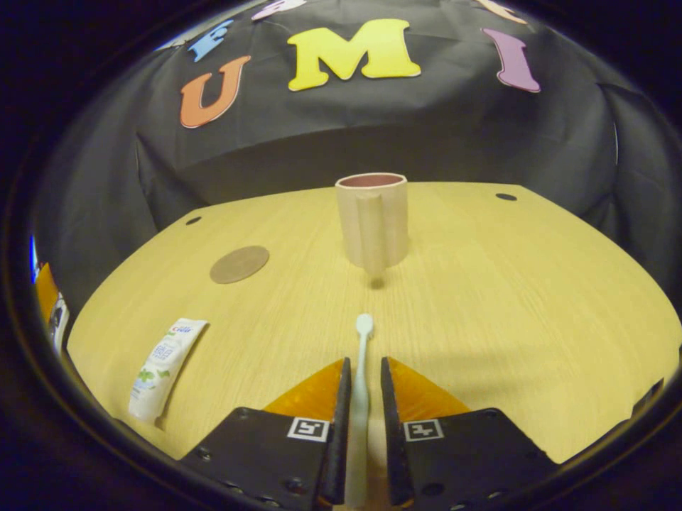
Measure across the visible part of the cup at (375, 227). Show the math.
Actual size ≈ 7.0 cm
Endpoints: (342, 232), (408, 223)
Size in the image = √((408 - 342)² + (232 - 223)²) = 67 px
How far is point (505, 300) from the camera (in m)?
0.193
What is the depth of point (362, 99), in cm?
42.8
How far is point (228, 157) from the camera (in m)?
0.517
